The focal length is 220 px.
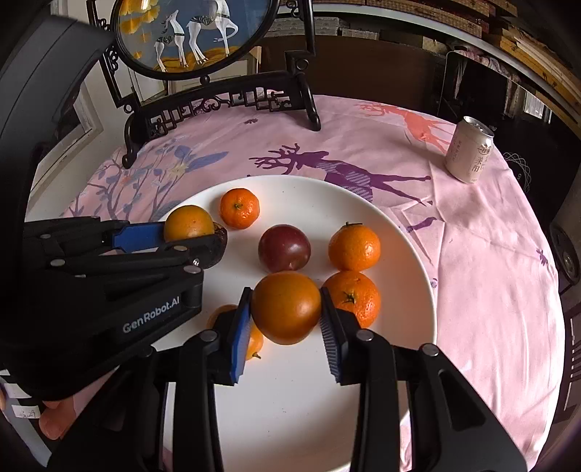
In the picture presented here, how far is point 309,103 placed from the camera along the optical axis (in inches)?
13.18

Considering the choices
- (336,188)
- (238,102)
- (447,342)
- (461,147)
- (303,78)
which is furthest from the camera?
(238,102)

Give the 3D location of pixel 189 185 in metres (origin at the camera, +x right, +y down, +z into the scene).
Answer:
(-0.132, -0.069, 0.274)

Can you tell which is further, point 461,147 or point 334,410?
point 461,147

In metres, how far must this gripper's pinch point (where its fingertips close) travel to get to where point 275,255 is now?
0.042

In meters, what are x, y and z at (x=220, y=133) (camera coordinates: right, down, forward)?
(-0.122, -0.189, 0.363)

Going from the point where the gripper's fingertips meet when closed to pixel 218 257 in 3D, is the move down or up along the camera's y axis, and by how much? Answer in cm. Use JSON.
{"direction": "up", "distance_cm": 1.9}

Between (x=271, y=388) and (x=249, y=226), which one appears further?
(x=249, y=226)

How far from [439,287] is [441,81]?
934mm

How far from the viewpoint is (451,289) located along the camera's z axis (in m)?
0.162

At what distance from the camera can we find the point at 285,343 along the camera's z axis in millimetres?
101

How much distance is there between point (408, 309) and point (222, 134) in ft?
1.251

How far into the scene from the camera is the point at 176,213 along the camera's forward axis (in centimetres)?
14.0

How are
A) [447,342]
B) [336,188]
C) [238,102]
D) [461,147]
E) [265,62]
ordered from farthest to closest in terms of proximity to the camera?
[265,62], [238,102], [461,147], [336,188], [447,342]

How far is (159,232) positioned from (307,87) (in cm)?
33.8

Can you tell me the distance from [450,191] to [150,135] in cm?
56.1

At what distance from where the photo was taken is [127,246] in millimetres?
118

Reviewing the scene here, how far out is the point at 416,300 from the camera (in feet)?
0.458

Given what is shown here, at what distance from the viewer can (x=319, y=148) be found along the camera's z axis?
304 mm

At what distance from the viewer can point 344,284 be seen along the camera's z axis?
13.8cm

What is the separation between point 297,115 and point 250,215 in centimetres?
28.6

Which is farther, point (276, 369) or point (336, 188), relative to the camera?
point (336, 188)

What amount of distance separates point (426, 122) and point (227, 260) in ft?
1.561

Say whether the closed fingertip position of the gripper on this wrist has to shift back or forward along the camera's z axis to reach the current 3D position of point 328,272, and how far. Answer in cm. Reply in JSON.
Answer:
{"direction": "forward", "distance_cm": 5.3}

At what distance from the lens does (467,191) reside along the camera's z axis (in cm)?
23.6

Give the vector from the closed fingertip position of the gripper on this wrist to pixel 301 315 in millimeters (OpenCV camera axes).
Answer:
(5, -1, -33)

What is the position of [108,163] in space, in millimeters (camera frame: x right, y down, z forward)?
(-413, -170, 369)
